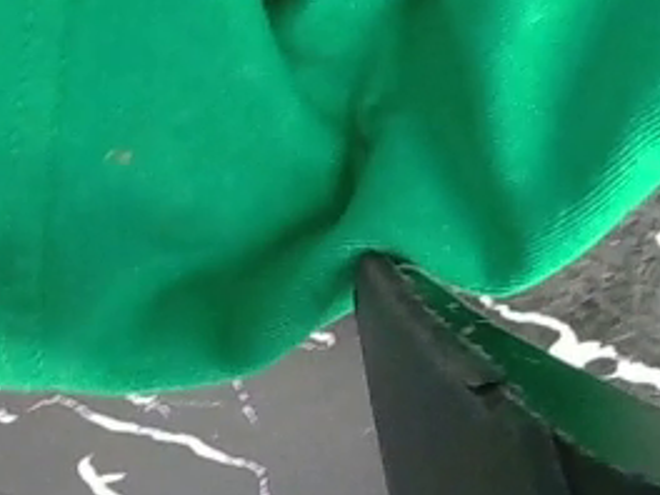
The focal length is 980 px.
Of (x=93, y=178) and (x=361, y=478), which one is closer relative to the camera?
(x=93, y=178)

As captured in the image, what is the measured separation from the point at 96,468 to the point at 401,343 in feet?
0.33

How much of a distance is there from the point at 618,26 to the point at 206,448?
0.411 ft

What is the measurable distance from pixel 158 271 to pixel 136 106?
26mm

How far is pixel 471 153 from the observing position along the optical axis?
136mm

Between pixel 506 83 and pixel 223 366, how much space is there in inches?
2.44

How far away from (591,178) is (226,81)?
5.1cm

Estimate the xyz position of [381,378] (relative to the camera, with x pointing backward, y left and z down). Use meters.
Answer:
(-0.145, -0.007, 0.019)

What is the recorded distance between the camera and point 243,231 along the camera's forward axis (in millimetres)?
149

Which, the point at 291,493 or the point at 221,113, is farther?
the point at 291,493

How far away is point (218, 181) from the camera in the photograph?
0.14 metres

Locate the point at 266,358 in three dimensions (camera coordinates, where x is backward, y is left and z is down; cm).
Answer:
(-15.6, 1.0, 1.7)

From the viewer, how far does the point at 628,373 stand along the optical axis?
0.688ft

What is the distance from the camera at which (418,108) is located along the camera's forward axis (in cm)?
14.5

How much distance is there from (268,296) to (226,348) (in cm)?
1.1

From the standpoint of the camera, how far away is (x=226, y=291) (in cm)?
15.3

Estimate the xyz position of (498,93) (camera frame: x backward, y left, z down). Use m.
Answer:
(-0.129, -0.021, -0.020)

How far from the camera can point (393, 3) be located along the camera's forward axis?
0.466ft

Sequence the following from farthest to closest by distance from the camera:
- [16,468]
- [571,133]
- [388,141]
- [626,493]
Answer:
[16,468], [388,141], [571,133], [626,493]

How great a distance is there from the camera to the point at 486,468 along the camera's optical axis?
0.10m

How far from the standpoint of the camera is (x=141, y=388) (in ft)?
0.52

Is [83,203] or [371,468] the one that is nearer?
[83,203]

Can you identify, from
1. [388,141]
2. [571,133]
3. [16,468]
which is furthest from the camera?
[16,468]
